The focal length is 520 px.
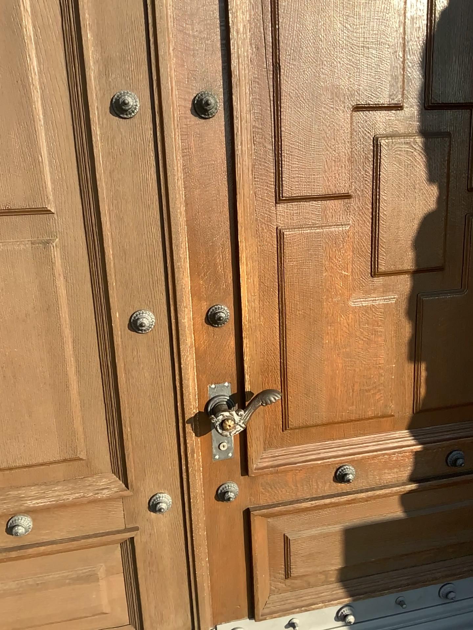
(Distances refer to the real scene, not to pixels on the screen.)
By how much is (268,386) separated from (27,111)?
0.92 m

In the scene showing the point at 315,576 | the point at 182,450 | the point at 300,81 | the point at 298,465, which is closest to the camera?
the point at 300,81

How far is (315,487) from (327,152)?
962mm

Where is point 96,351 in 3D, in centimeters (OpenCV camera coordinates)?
(-36, 11, 135)

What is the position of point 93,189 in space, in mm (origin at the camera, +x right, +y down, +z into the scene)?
(-339, -283, 1251)

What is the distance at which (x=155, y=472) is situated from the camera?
1.45 m

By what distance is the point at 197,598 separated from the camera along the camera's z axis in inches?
61.3

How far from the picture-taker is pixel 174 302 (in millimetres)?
1343

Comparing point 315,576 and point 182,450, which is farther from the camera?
point 315,576

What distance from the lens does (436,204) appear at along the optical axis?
4.72 ft

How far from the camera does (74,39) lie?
1.17 metres

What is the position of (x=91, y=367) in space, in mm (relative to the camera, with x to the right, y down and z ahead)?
(-374, 152, 1359)

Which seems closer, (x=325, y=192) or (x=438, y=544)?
(x=325, y=192)

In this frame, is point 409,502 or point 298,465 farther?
point 409,502

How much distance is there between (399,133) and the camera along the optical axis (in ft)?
4.52

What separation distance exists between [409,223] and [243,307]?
0.51m

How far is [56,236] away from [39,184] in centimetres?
13

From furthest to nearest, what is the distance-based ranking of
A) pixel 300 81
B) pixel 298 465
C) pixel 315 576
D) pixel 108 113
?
pixel 315 576 > pixel 298 465 > pixel 300 81 > pixel 108 113

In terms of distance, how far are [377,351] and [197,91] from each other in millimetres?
856

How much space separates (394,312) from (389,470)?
497 mm

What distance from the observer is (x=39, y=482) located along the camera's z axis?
139cm

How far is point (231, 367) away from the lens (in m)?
1.43

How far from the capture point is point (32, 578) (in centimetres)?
146
